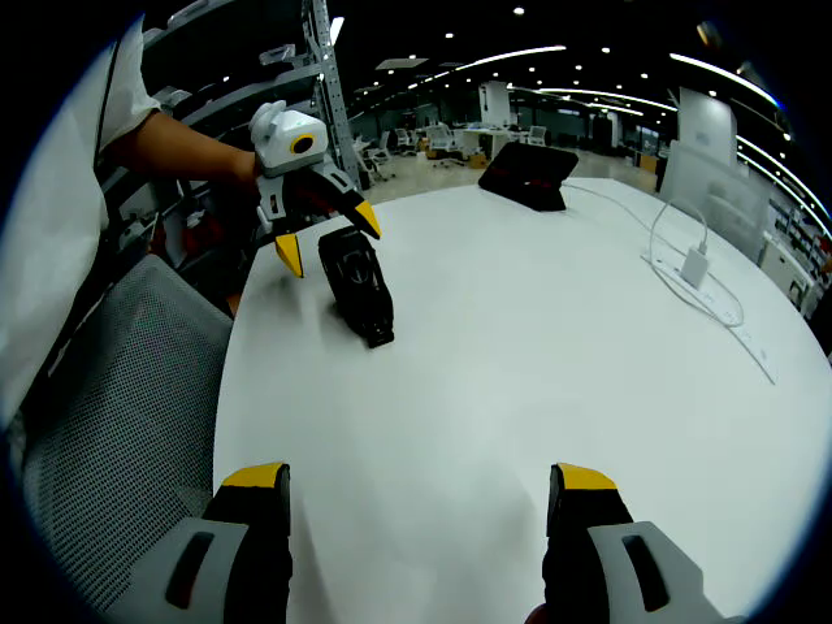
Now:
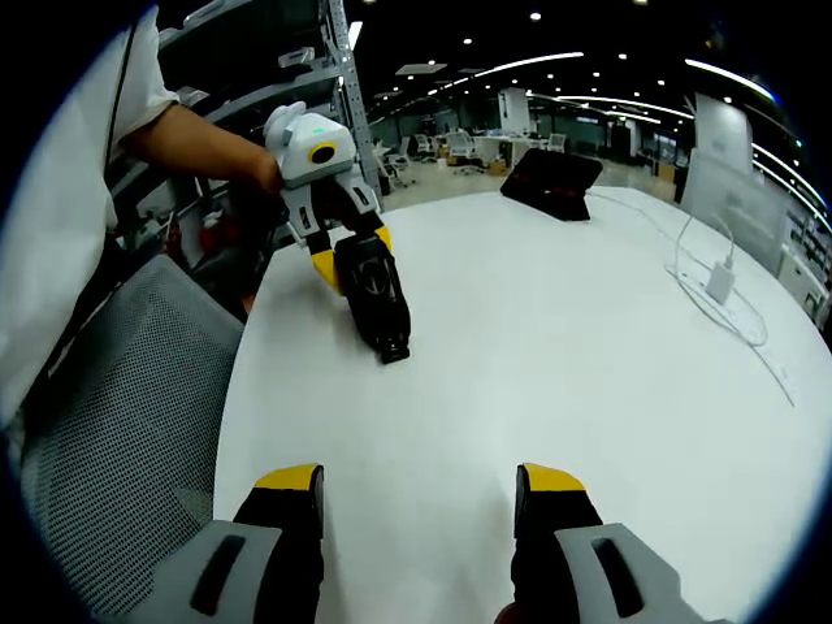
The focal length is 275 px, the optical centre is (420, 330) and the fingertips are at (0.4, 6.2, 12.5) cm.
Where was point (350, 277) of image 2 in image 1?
[335, 269]
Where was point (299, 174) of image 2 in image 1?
[281, 163]
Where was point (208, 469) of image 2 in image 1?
[205, 466]
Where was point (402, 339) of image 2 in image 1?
[387, 323]
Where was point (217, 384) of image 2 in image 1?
[210, 379]
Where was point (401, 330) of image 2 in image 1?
[384, 316]
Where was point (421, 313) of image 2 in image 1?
[404, 302]
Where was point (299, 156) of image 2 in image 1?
[282, 146]
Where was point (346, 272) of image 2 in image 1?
[331, 264]
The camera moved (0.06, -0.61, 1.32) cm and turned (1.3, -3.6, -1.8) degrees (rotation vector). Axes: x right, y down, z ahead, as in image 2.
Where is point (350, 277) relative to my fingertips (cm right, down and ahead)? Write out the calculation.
In image 1: (335, 269)
Lens distortion: small
Corrected for the turn = (335, 269) rotated by (-1.3, 3.6, 1.8) degrees = (356, 274)
Shift in x = 356 - 350 = 6 px, too small to triangulate
Estimated depth ≈ 21.3 cm
Right of the camera ≈ -5.6 cm
Down from the camera ≈ -4.2 cm
Offset = (right, down, depth) - fingertips = (-5.6, -4.2, 21.3) - (0.4, 6.2, 12.5) = (-6.0, -10.4, 8.8) cm
Would closing now pinch that exact spot? no
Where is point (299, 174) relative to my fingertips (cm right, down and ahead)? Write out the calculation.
In image 1: (281, 163)
Lens distortion: too large to triangulate
Estimated depth ≈ 21.5 cm
Right of the camera ≈ -11.5 cm
Down from the camera ≈ -14.9 cm
Offset = (right, down, depth) - fingertips = (-11.5, -14.9, 21.5) - (0.4, 6.2, 12.5) = (-11.9, -21.1, 9.0) cm
Would closing now pinch that exact spot? no
